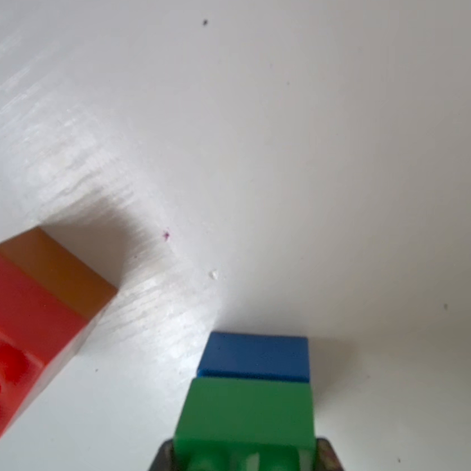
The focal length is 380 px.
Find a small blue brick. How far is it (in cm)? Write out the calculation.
Pixel: (254, 357)
Endpoints: (203, 353), (308, 359)
Apparent span = √((308 − 203)² + (359 − 353)²) = 105 px
Physical span ≈ 2.9 cm
Depth = focal length × physical span / apparent span = 380 × 2.9 / 105 = 10.5 cm
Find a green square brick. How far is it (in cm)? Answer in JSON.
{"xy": [246, 434], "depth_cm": 8.2}
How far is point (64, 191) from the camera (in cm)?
10.5
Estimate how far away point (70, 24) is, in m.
0.091
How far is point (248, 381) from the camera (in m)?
0.096
